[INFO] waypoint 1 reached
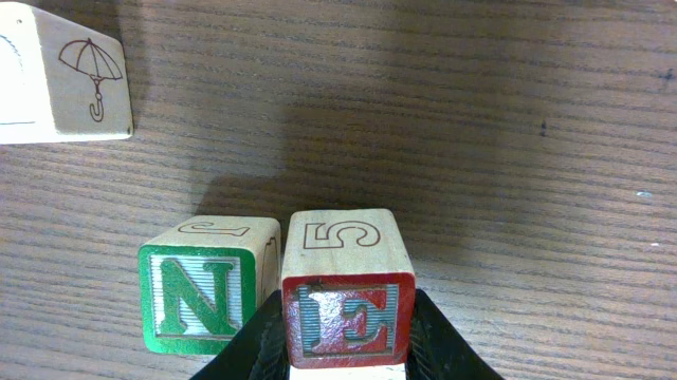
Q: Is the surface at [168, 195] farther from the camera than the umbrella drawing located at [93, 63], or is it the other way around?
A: The surface at [168, 195]
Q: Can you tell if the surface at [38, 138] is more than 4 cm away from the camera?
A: Yes
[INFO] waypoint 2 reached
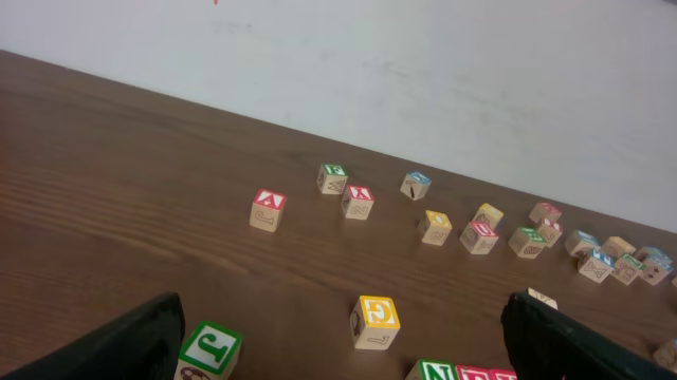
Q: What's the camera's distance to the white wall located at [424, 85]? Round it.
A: 58 cm
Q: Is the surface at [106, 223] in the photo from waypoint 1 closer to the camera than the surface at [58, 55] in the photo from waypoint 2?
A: Yes
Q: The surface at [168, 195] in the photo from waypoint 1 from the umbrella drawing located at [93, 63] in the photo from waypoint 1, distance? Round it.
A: 4 cm
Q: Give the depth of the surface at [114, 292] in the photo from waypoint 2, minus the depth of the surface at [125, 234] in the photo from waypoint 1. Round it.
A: 15 cm
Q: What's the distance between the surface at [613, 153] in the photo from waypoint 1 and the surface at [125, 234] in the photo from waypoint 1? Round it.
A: 16 cm
